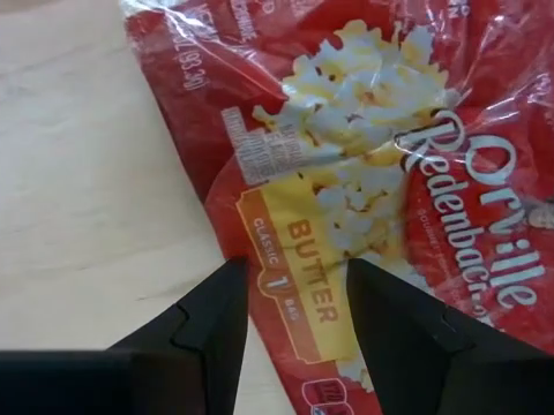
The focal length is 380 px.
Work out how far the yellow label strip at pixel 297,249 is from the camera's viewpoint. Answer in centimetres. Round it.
10 cm
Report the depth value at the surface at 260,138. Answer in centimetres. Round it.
9 cm
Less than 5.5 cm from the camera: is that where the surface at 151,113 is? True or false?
false
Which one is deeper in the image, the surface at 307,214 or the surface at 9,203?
the surface at 9,203
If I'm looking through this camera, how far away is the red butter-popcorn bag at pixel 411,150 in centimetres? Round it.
9 cm
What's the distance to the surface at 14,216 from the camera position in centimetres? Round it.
12 cm
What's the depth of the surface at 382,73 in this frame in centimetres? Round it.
9 cm
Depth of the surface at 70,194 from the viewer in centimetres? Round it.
12 cm
